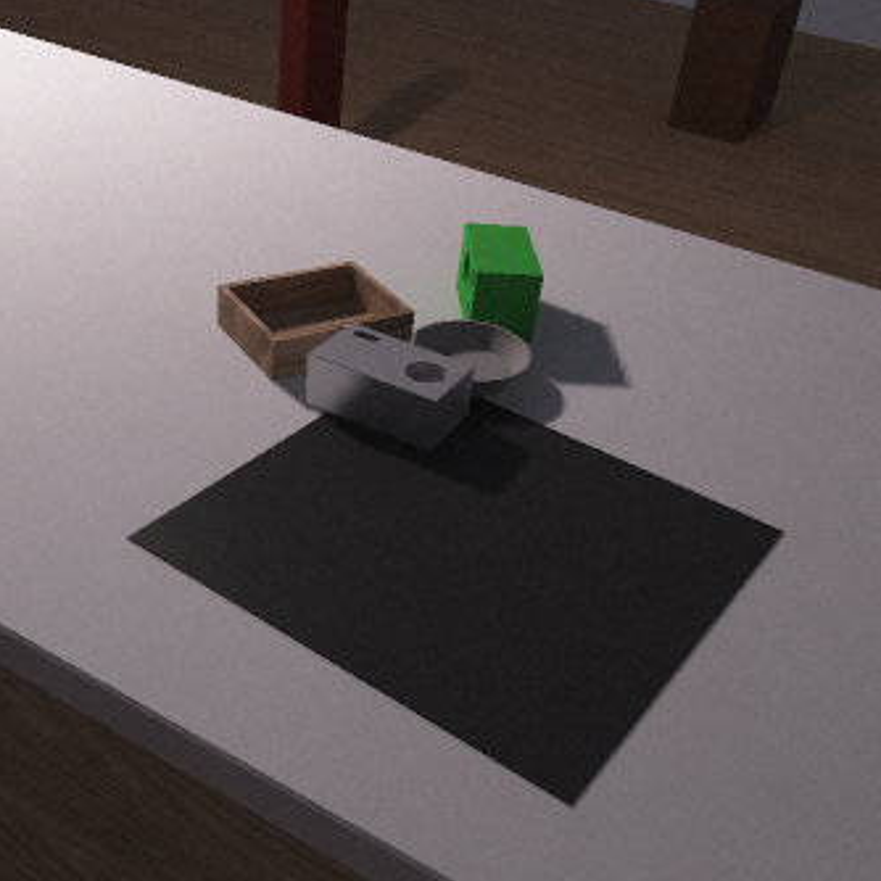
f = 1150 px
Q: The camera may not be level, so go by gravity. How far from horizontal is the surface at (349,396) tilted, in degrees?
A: 90
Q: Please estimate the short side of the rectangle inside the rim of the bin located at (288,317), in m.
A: 0.075
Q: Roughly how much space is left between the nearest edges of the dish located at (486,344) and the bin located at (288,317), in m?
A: 0.007
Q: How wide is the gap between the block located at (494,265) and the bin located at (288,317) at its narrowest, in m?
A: 0.046
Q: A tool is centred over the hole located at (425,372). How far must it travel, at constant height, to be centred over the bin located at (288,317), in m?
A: 0.124
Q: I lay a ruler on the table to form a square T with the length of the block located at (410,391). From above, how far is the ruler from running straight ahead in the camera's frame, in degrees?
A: 28
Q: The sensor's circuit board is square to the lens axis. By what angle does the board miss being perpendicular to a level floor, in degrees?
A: 33
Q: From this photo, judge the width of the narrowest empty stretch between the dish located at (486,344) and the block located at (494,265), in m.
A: 0.010
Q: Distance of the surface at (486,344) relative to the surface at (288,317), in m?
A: 0.141
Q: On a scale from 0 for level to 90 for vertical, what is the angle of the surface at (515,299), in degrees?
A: 90
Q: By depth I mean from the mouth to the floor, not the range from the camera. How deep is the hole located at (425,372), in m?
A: 0.008
